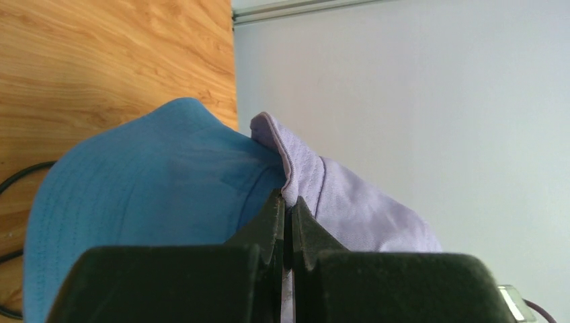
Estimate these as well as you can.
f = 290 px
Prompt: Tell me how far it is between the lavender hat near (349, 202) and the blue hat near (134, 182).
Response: approximately 14.0 cm

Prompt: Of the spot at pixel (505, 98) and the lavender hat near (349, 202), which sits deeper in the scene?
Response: the spot at pixel (505, 98)

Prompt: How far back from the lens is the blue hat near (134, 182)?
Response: approximately 19.1 cm

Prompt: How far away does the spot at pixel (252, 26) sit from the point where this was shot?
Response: approximately 79.4 cm

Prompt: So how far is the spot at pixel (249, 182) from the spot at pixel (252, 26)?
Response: approximately 73.3 cm

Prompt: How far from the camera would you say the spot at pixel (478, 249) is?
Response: approximately 69.8 cm

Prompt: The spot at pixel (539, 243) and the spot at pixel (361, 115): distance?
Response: approximately 50.8 cm

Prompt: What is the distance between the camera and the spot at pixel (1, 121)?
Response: approximately 23.5 cm

